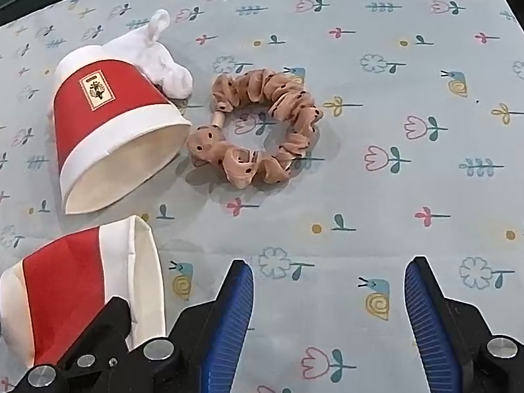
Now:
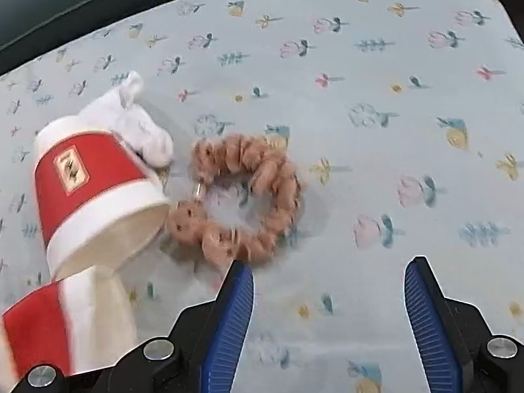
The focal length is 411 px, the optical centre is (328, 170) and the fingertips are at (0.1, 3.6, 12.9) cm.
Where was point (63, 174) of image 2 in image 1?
[89, 93]
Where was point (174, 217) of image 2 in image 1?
[195, 139]
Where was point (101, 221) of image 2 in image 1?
[125, 136]
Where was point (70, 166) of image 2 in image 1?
[96, 86]
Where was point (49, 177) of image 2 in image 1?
[71, 97]
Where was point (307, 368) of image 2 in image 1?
[318, 281]
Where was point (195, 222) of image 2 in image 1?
[216, 143]
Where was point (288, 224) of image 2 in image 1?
[304, 147]
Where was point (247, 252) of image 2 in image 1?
[265, 171]
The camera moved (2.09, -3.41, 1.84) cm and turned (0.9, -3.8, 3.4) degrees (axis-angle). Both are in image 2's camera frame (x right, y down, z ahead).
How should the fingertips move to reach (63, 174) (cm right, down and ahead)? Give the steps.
Same point in image 1: (89, 93)
Lens distortion: too large to triangulate
Depth by eye ≈ 18.9 cm
Right of the camera ≈ -14.4 cm
Down from the camera ≈ 0.2 cm
From the fingertips = (right, down, depth) - fingertips = (-14.4, 0.2, 18.9) - (0.1, 3.6, 12.9) = (-14.5, -3.4, 6.0) cm
If I closed now, would that point be between the fingertips? no
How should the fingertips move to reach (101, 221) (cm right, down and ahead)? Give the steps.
Same point in image 1: (125, 136)
Lens distortion: too large to triangulate
Depth by eye ≈ 17.8 cm
Right of the camera ≈ -11.2 cm
Down from the camera ≈ 2.5 cm
From the fingertips = (right, down, depth) - fingertips = (-11.2, 2.5, 17.8) - (0.1, 3.6, 12.9) = (-11.3, -1.1, 4.9) cm
If I closed now, would that point be between the fingertips? no
